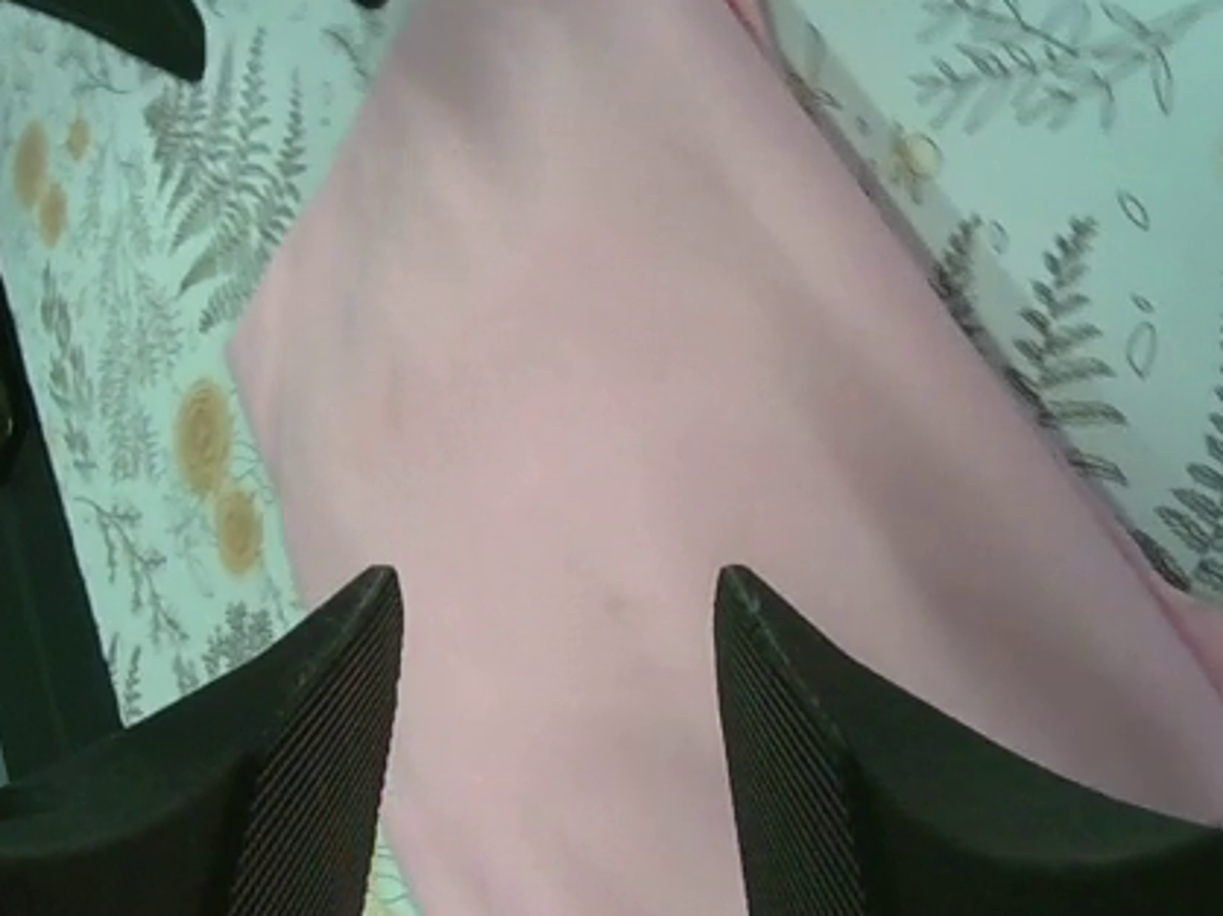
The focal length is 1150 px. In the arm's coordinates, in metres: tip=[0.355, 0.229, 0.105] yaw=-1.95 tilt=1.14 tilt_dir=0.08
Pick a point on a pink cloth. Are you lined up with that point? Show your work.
Pink cloth: pixel (586, 343)
Going straight down, the gripper lands at: (878, 576)
Offset right in the picture ≈ -0.068 m
Offset up in the picture ≈ 0.049 m
Picture right, in the arm's axes = (cos(yaw), sin(yaw)) = (cos(-1.95), sin(-1.95)) = (-0.370, -0.929)
Picture up, in the arm's axes = (-sin(yaw), cos(yaw)) = (0.929, -0.370)
Move = offset right × picture right + offset up × picture up = -0.068 × (-0.370, -0.929) + 0.049 × (0.929, -0.370) = (0.071, 0.045) m
New position = tip + move = (0.355, 0.229) + (0.071, 0.045) = (0.426, 0.274) m
Length of the move = √(0.071² + 0.045²) = 0.084 m
Lined up (within 0.02 m)? 0.084 ≥ 0.02, so no
